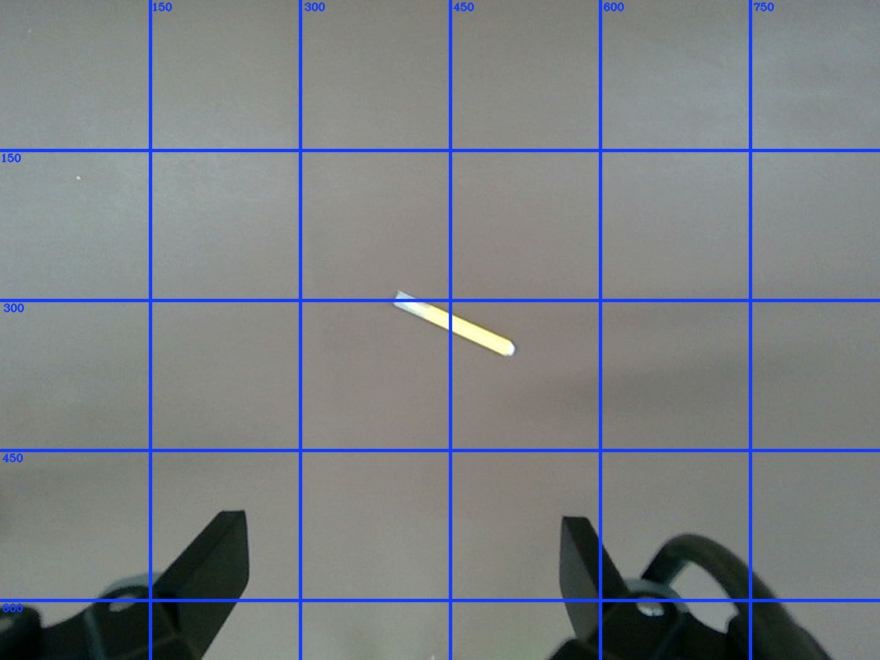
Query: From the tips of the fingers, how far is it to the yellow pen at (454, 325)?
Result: 0.393 meters
